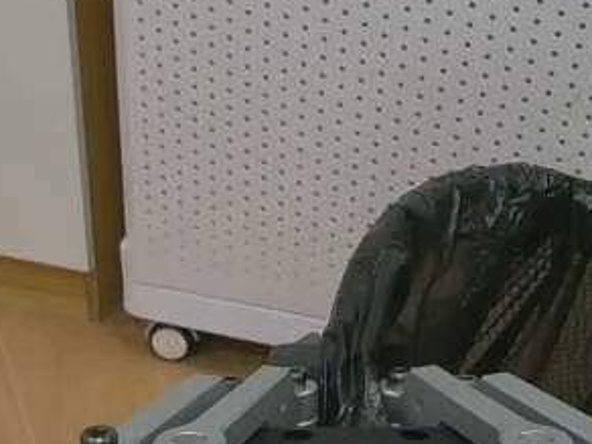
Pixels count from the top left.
**What distance separates the surface at (199, 112) from the camera? Answer in mm.**
734 millimeters or so.

**More than 1300 millimeters between the camera and the surface at (236, 321)? (yes/no)**
no

**In this picture, how far from the camera is the surface at (177, 264)? Answer in mm.**
816 millimeters from the camera.

